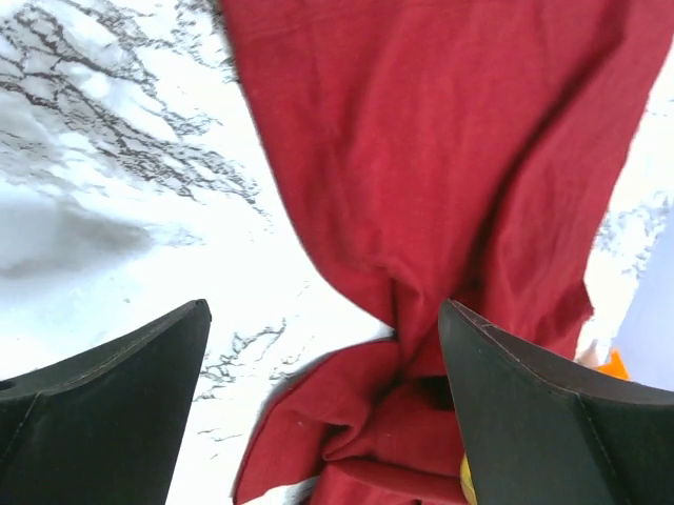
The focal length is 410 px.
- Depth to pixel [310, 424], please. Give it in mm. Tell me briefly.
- From the lens, pixel [310, 424] is about 266 mm away.
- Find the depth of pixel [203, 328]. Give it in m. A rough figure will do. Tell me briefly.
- In camera coordinates, pixel [203, 328] has a depth of 0.14 m.
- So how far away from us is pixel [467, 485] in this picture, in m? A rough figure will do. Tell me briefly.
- Looking through the camera, pixel [467, 485] is about 0.21 m away.
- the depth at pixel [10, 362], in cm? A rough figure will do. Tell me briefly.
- From the lens, pixel [10, 362] is about 15 cm away.
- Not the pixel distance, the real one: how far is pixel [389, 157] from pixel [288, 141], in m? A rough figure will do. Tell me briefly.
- The real-world distance between pixel [389, 157] and pixel [288, 141] is approximately 0.07 m.
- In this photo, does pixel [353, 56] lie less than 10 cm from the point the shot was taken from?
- No
